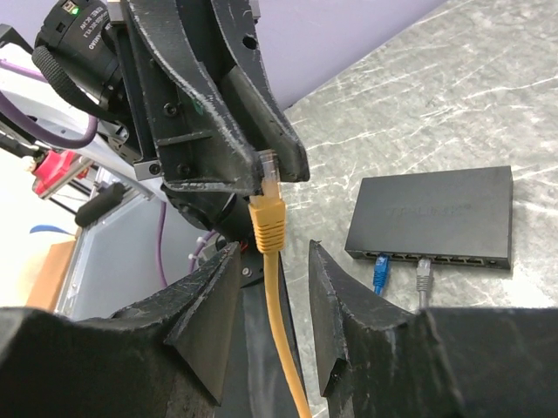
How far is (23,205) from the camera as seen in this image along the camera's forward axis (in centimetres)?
180.5

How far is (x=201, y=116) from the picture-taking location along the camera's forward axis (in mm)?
148

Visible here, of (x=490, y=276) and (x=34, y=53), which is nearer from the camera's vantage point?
(x=34, y=53)

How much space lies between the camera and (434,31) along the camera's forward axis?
545mm

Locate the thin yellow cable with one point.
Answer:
[283,349]

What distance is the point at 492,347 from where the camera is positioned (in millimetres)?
32

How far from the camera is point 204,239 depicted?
0.57m

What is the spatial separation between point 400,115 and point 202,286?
0.46m

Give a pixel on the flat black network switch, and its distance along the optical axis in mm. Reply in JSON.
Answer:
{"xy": [436, 210], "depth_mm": 351}

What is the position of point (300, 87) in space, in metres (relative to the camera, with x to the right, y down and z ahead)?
(0.030, -0.243, 0.696)

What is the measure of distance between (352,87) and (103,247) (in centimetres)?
64.4

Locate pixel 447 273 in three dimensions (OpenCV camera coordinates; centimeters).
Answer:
(15.9, 6.6, 33.6)

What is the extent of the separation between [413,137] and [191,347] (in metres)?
0.44

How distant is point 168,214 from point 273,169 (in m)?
0.62

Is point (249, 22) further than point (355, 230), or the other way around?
point (355, 230)

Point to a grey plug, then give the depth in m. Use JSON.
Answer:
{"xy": [423, 277], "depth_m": 0.337}

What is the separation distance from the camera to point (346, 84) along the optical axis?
600mm

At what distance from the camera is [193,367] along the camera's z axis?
7.7cm

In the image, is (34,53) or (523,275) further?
(523,275)

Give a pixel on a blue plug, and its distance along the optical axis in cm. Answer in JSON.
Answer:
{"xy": [381, 273], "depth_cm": 35.6}

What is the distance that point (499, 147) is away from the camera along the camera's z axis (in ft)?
1.24
